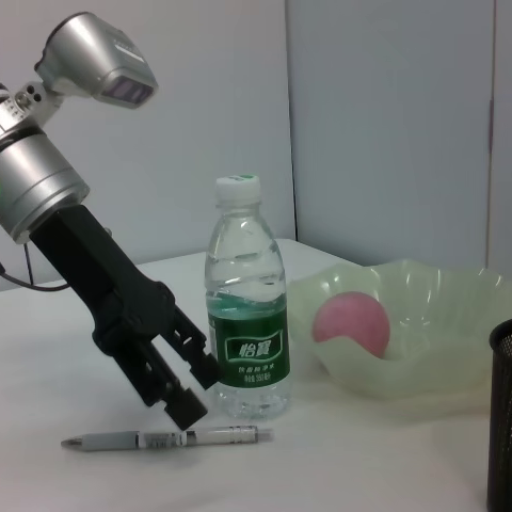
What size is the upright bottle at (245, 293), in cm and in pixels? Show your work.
Real size ≈ 18.1 cm
Endpoints: (241, 176), (251, 419)
Apparent size = √((251 − 241)² + (419 − 176)²) = 243 px
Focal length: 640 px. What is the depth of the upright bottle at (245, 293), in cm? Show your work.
Distance = focal length × real size / apparent size = 640 × 18.1 / 243 = 47.7 cm
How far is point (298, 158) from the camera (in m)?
0.985
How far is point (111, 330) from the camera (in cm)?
38.3
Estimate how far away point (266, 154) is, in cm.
97.8
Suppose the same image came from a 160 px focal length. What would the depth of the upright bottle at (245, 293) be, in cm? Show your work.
Distance = focal length × real size / apparent size = 160 × 18.1 / 243 = 11.9 cm
